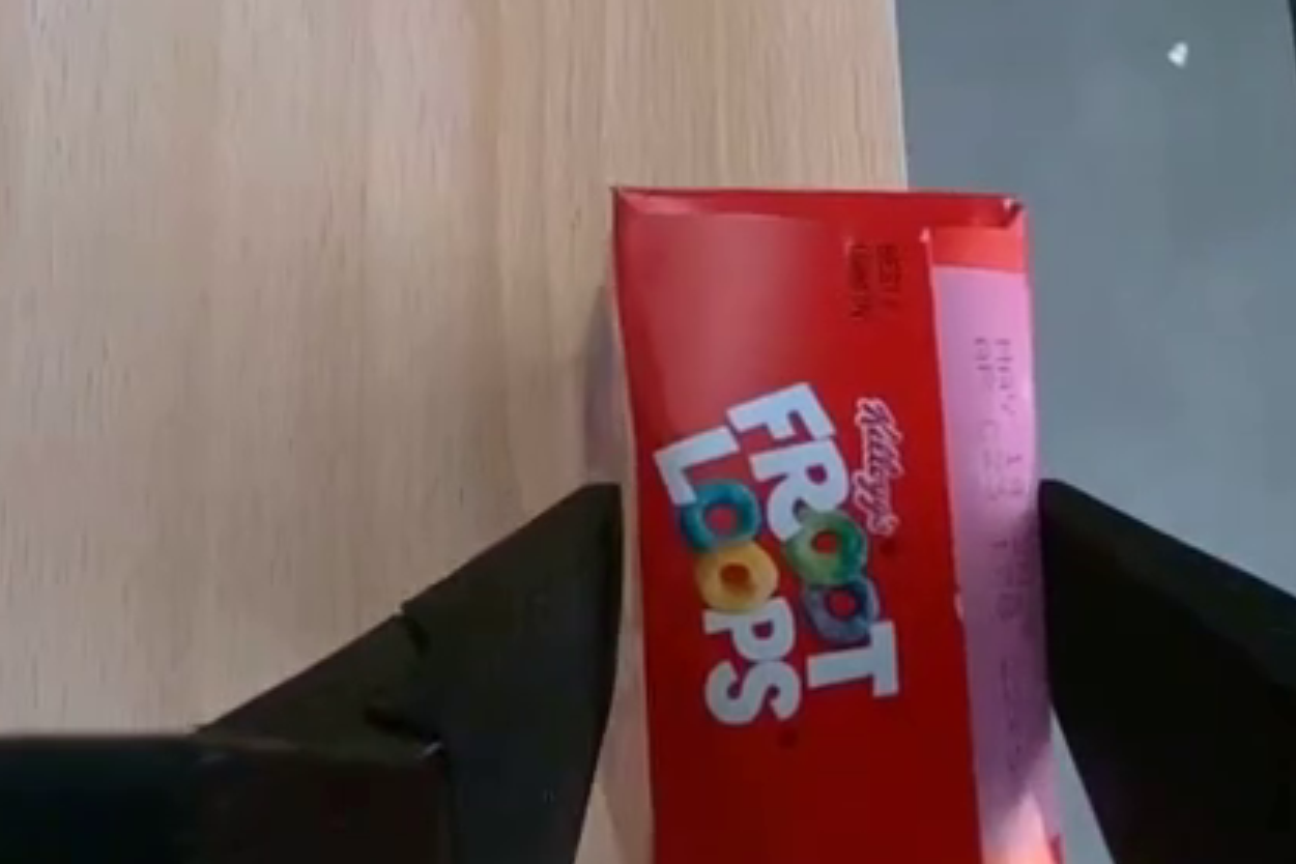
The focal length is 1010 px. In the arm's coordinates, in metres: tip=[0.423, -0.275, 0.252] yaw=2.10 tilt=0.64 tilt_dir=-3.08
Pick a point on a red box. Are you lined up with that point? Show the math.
Red box: pixel (781, 567)
Where the gripper would land, going straight down: (835, 520)
Gap right in the image ≈ -0.011 m
Gap up in the image ≈ -0.005 m
Image right, in the arm's axes = (cos(yaw), sin(yaw)) = (cos(2.10), sin(2.10)) = (-0.505, 0.863)
Image up, in the arm's axes = (-sin(yaw), cos(yaw)) = (-0.863, -0.505)
Move = gap right × image right + gap up × image up = -0.011 × (-0.505, 0.863) + (-0.005) × (-0.863, -0.505) = (0.010, -0.007) m
Goal = tip + move = (0.423, -0.275) + (0.010, -0.007) = (0.433, -0.282) m
Distance to move = √(0.010² + (-0.007)²) = 0.012 m
Lined up (within 0.02 m)? 0.012 < 0.02, so yes
